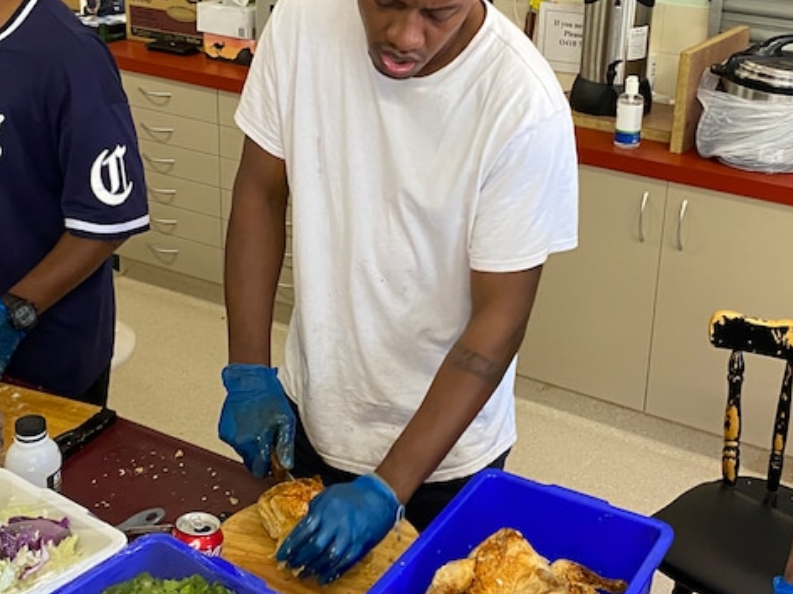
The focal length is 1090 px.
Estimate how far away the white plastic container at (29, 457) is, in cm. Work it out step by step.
Endpoints: (38, 414), (39, 487)
True size: about 9.2 cm
Size in pixels = sqrt((39 - 38)^2 + (487 - 414)^2) = 73 px
Distance from the camera = focal length * true size / size in pixels = 1090 * 9.2 / 73 = 137.4 cm
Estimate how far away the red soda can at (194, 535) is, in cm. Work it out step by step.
Endpoints: (171, 533), (223, 533)
True size: about 6.1 cm
Size in pixels = 223 - 171 = 52 px
Distance from the camera = focal length * true size / size in pixels = 1090 * 6.1 / 52 = 127.9 cm
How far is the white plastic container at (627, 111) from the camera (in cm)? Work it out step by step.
Endpoints: (633, 74), (627, 148)
True size: about 21.6 cm
Size in pixels = sqrt((633 - 627)^2 + (148 - 74)^2) = 74 px
Distance from the camera = focal length * true size / size in pixels = 1090 * 21.6 / 74 = 318.2 cm
